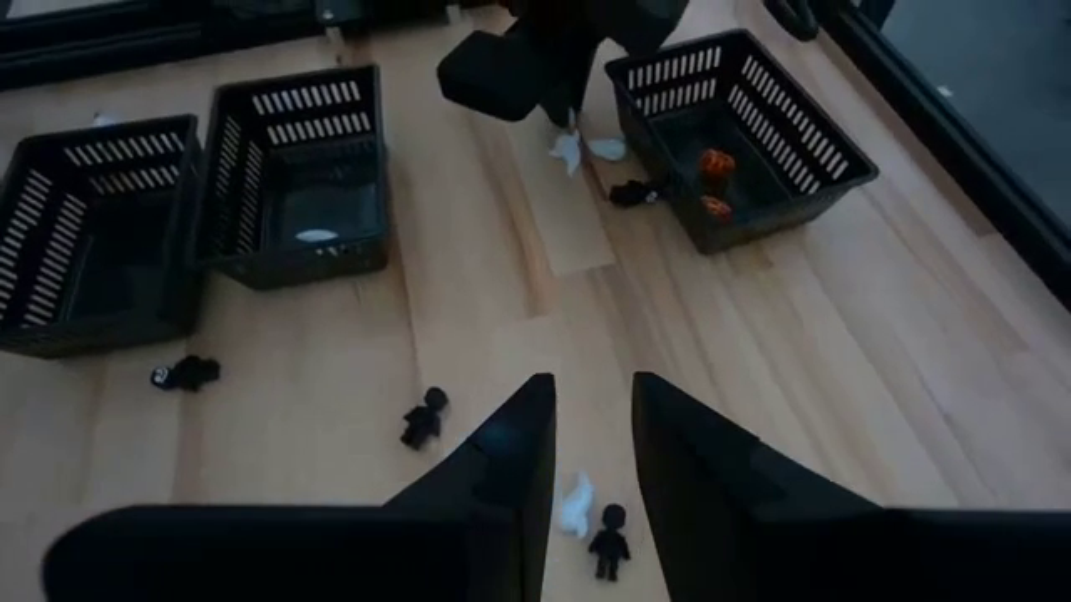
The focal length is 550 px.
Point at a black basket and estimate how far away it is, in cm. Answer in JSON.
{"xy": [708, 94], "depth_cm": 41.3}
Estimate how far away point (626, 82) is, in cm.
38.3
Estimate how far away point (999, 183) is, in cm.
36.1
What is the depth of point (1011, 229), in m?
0.354
